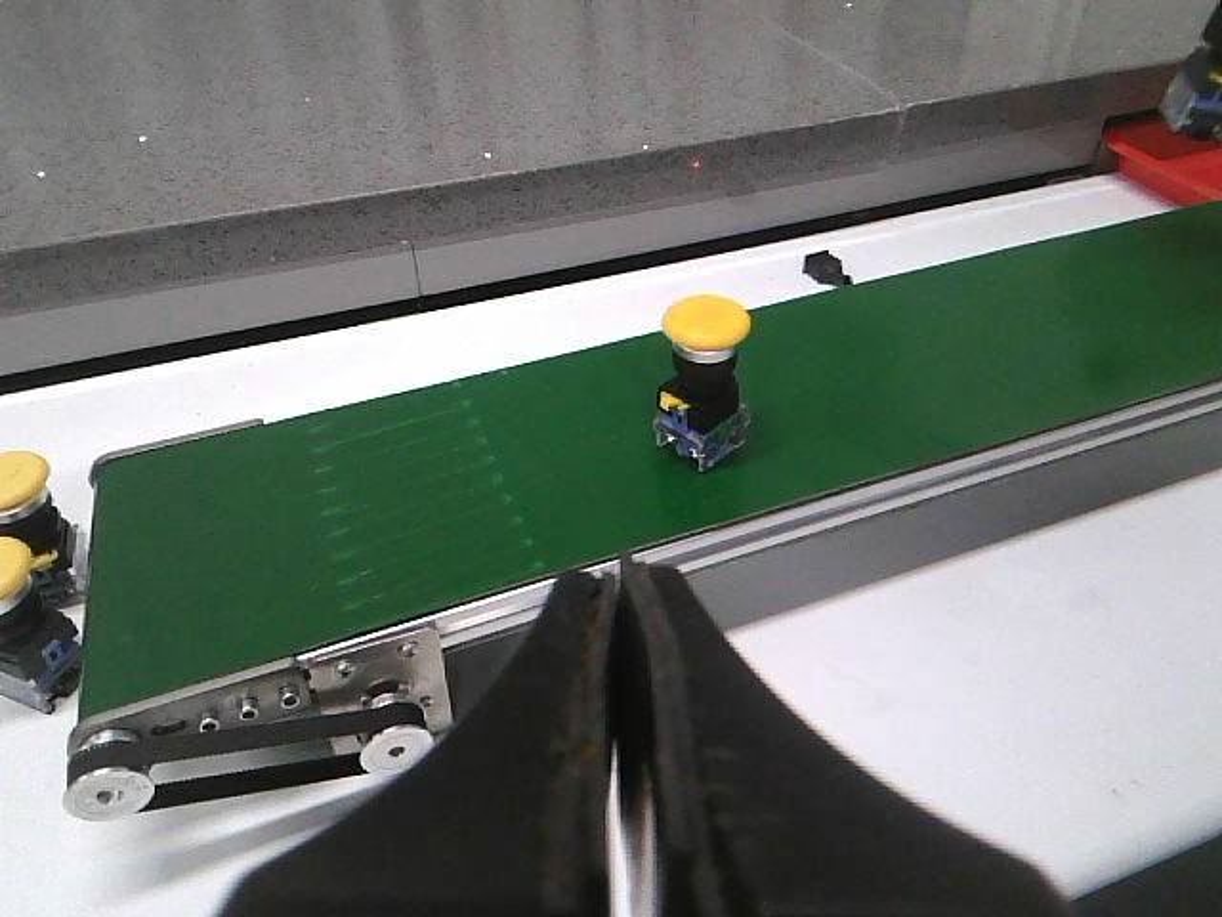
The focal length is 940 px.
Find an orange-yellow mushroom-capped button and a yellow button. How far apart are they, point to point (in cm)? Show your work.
Orange-yellow mushroom-capped button: pixel (14, 553), depth ≈ 39.6 cm
Yellow button: pixel (701, 323), depth ≈ 39.7 cm
Gap in the image plane ≈ 30.3 cm
Depth gap = 39.7 - 39.6 = 0.1 cm
Total distance = √(gap in the image plane² + depth gap²) = √(30.3² + 0.1²) = 30.3 cm
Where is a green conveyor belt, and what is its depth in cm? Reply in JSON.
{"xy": [270, 543], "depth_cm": 40.3}
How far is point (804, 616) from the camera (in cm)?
45.5
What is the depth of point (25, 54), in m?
0.837
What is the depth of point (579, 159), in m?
0.649
